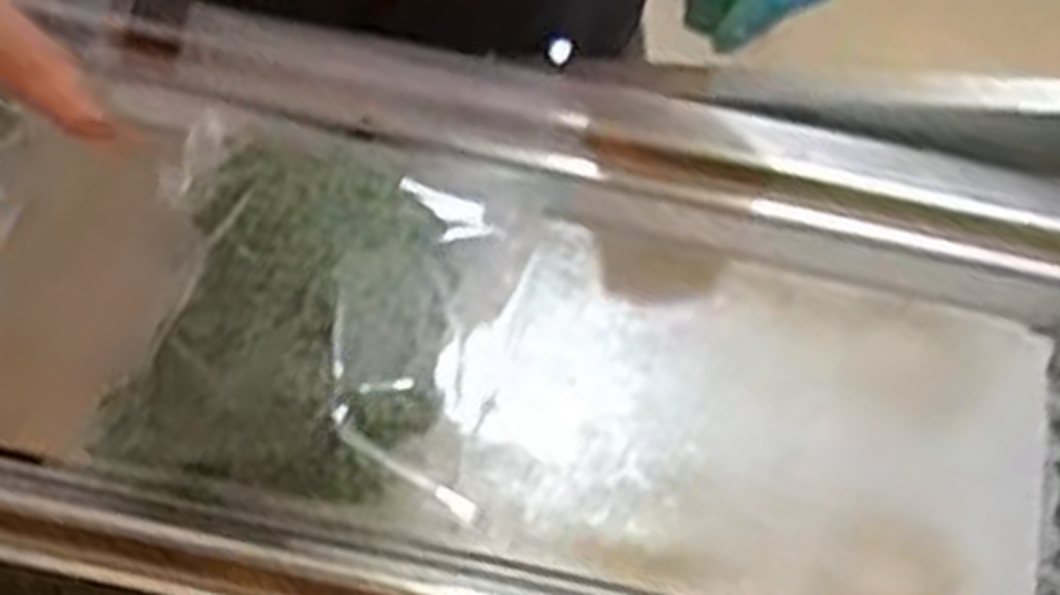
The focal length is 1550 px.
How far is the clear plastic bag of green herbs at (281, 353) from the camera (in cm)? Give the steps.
Opposite edges: (90, 443), (475, 525)
Real span ≈ 15.6 cm
Apparent span = √((475 - 90)² + (525 - 443)²) = 394 px
Depth = focal length × real span / apparent span = 1550 × 15.6 / 394 = 61.4 cm
